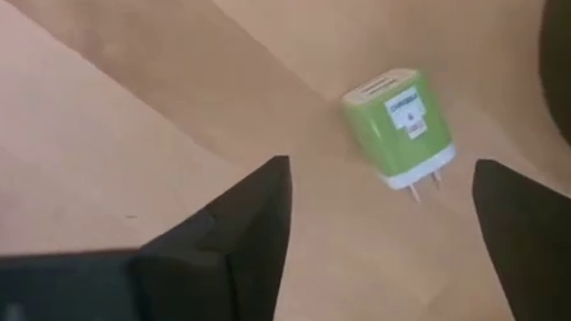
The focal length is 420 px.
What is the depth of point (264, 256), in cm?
7.6
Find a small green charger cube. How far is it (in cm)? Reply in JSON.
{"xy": [400, 130], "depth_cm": 16.1}
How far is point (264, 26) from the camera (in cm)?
16.9
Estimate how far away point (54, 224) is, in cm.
16.3
